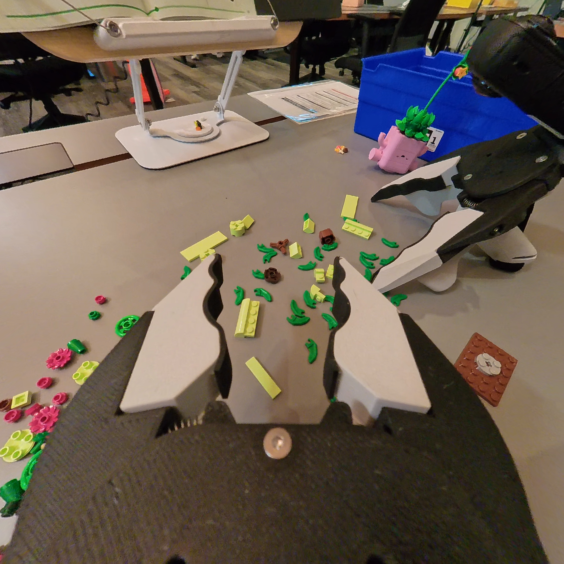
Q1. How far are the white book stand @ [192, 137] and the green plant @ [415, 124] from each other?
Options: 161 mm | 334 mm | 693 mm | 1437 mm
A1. 334 mm

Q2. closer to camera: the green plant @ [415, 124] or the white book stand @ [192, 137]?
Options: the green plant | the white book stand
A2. the green plant

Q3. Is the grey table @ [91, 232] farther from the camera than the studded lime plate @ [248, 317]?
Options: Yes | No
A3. Yes

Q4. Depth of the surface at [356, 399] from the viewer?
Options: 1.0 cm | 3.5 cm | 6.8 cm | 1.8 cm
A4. 6.8 cm

